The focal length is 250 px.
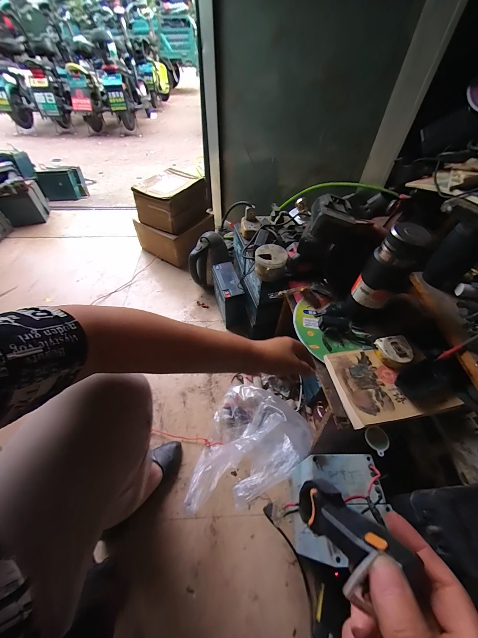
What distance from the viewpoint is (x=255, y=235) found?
774mm

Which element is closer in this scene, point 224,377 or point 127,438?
point 127,438

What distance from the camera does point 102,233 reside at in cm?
135.9

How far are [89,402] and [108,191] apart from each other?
1.922 metres

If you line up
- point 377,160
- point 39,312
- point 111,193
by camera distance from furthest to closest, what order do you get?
point 111,193 → point 377,160 → point 39,312

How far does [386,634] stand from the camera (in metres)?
0.117

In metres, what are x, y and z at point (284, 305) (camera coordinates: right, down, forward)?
(0.129, -0.038, 0.703)

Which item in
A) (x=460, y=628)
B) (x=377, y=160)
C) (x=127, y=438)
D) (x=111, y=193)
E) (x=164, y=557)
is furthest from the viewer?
(x=111, y=193)

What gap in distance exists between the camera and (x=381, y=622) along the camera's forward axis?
0.121 metres

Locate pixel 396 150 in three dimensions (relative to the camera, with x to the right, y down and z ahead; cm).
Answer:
(40.1, -42.8, 63.6)

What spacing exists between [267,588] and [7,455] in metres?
0.588

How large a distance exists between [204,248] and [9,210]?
118.1 cm

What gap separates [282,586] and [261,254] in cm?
75.7

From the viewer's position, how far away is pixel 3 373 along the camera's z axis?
0.183 metres

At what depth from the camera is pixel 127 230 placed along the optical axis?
1.346 meters

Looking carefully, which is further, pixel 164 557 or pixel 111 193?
pixel 111 193

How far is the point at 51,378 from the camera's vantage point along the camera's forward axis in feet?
0.730

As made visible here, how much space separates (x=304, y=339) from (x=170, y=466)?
0.478m

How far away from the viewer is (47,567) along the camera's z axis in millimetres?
287

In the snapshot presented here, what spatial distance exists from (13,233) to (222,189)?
1.124 meters

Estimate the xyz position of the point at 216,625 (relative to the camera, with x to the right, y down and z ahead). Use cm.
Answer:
(-4.5, 60.8, 49.7)

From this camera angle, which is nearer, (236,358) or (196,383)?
(236,358)

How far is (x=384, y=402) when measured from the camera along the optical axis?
47.4 centimetres
